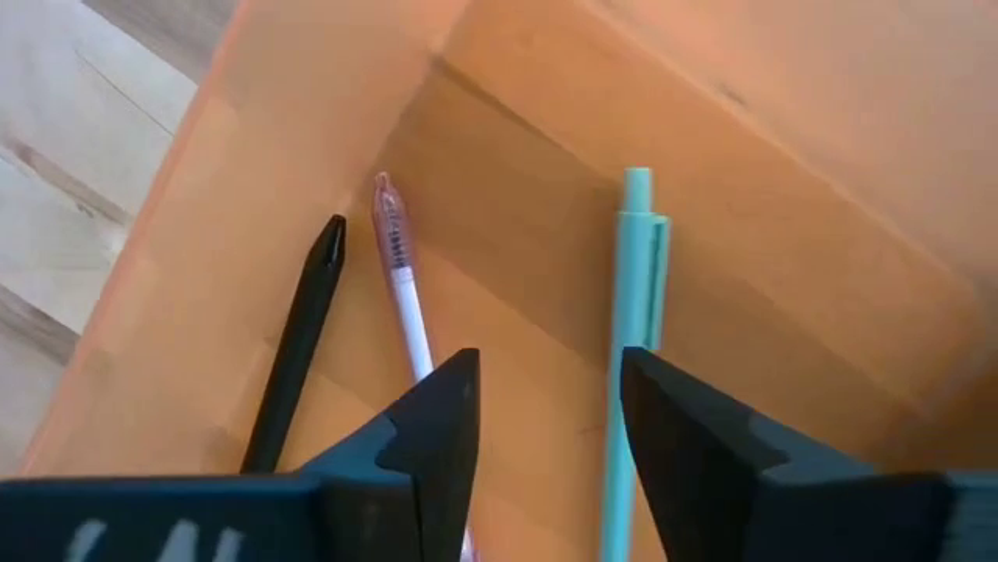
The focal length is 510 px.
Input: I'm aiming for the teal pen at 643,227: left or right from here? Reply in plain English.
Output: With the gripper as reference, the teal pen at 643,227 sits to the right.
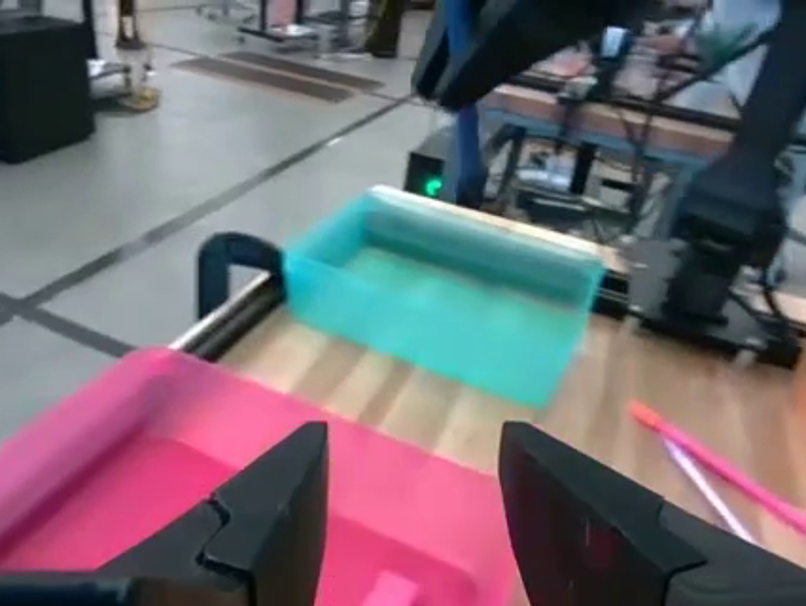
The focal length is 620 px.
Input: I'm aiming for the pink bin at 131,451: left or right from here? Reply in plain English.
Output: With the gripper as reference, the pink bin at 131,451 sits to the left.
